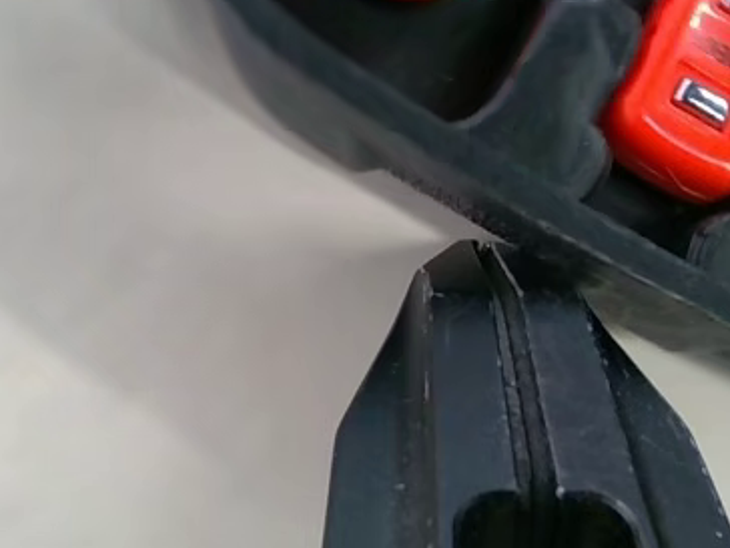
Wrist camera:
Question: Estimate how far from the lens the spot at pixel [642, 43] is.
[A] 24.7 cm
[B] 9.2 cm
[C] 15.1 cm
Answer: B

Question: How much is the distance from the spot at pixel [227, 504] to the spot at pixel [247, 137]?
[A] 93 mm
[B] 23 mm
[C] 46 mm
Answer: C

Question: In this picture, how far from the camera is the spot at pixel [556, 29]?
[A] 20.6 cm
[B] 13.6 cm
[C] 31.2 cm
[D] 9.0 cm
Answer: D

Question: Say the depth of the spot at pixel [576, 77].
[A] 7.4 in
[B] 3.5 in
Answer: B

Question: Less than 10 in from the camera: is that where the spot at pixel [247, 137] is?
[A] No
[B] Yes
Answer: B

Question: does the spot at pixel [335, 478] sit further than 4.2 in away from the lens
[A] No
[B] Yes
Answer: A

